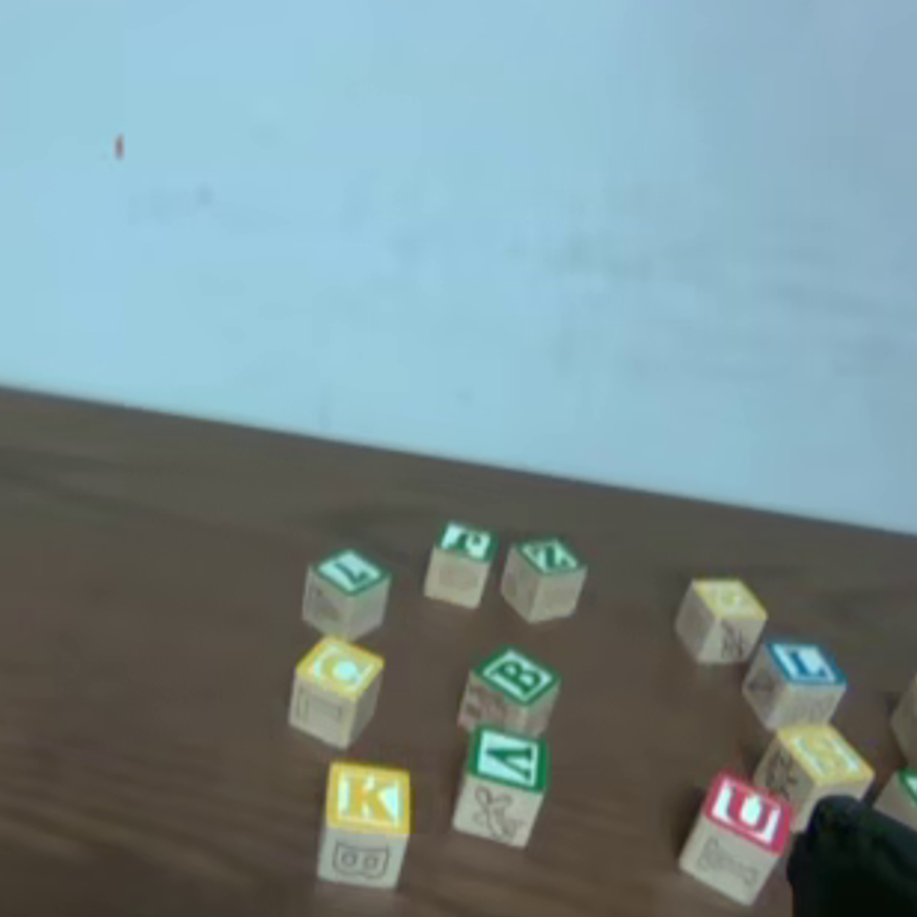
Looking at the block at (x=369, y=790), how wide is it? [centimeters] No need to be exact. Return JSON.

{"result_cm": 3}

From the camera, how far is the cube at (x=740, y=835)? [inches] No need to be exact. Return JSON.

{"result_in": 14}

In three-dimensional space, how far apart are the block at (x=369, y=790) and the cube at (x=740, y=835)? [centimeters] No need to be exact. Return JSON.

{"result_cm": 14}

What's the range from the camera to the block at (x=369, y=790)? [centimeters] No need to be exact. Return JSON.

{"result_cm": 35}

